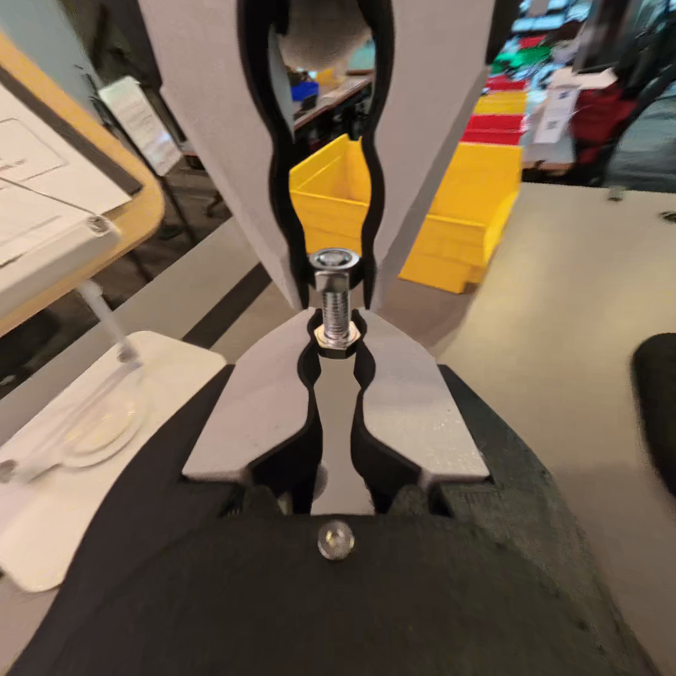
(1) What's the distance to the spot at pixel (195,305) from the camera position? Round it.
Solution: 41 centimetres
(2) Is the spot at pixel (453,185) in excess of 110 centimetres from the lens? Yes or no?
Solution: No
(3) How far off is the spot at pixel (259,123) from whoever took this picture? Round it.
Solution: 6 centimetres
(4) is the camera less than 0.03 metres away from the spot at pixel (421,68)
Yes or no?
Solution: No
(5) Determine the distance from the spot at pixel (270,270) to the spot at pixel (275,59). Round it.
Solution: 5 centimetres
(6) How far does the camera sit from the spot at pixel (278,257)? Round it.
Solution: 8 centimetres
